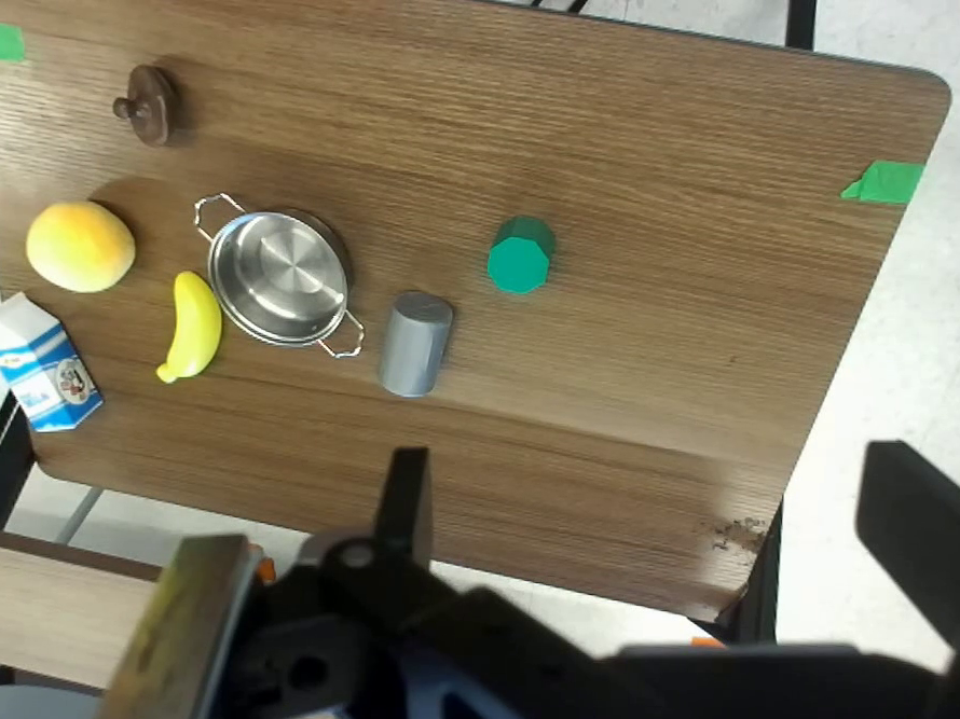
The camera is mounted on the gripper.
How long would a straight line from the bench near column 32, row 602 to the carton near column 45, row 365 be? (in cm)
approx 18.2 cm
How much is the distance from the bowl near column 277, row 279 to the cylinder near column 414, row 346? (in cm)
About 12.2 cm apart.
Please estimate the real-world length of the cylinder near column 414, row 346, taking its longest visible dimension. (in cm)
Somewhere around 7.4 cm.
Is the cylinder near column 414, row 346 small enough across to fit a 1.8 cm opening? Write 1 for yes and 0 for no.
0
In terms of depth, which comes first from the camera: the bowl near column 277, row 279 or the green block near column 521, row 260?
The green block.
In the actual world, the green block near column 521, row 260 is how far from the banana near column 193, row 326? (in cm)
My estimate is 25.8 cm.
